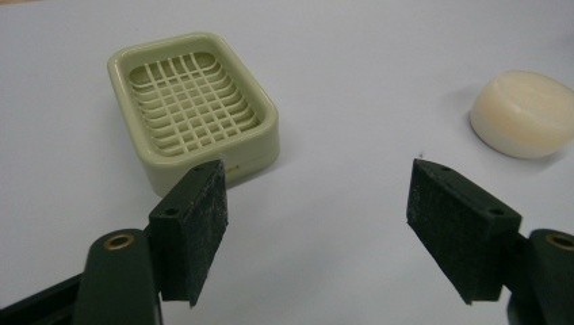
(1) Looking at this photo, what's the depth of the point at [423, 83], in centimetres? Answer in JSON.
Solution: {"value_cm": 26.3}
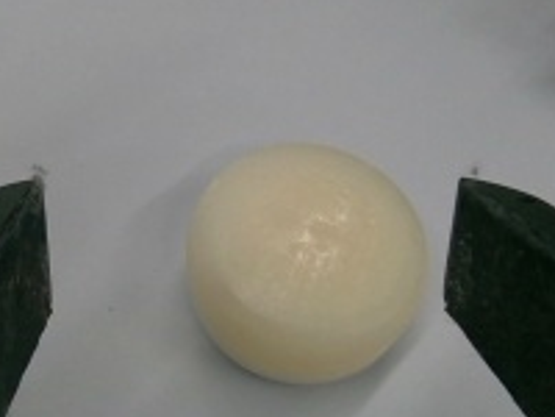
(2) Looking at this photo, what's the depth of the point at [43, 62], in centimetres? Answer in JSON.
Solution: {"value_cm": 22.9}
